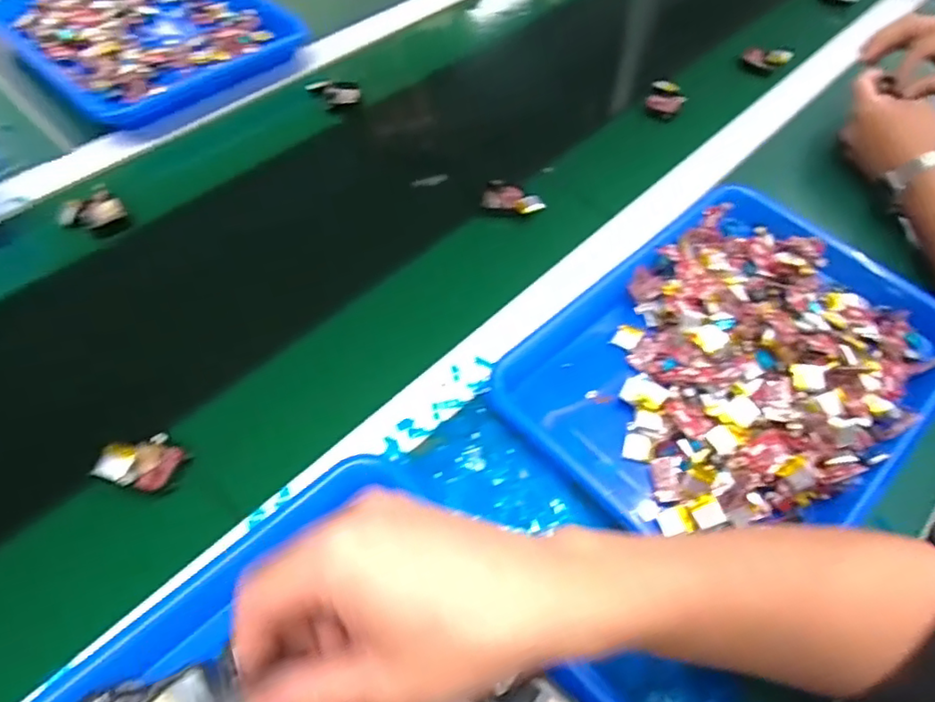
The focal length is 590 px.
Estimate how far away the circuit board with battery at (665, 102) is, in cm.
66.3
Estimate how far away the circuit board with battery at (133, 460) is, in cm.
40.3
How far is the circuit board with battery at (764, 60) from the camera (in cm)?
71.4
